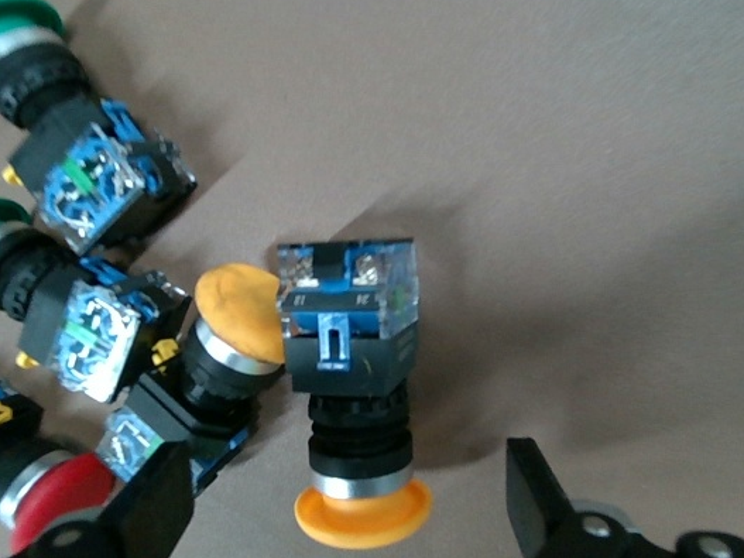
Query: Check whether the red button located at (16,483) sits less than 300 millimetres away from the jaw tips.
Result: yep
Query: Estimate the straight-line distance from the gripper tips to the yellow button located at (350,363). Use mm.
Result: approximately 44 millimetres
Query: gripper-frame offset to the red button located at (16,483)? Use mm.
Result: left 116 millimetres / down 22 millimetres / forward 20 millimetres
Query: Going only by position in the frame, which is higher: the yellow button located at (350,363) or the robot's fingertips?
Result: the yellow button located at (350,363)
